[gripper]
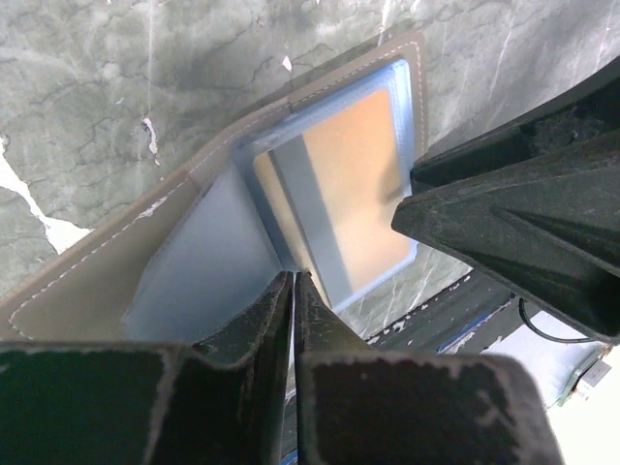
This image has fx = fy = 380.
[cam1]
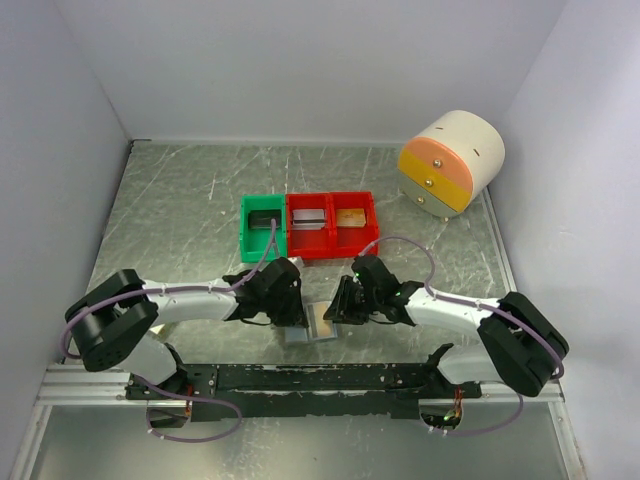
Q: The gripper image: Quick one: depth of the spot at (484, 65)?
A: 17.1 centimetres
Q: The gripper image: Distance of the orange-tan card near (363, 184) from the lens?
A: 15.2 centimetres
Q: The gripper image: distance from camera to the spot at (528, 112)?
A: 14.1 centimetres
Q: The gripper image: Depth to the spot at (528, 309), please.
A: 34.2 centimetres
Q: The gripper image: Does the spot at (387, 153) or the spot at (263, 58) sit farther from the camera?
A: the spot at (387, 153)
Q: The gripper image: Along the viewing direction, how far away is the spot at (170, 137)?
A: 11.3 centimetres
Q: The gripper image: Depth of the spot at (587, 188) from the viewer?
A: 10.7 centimetres
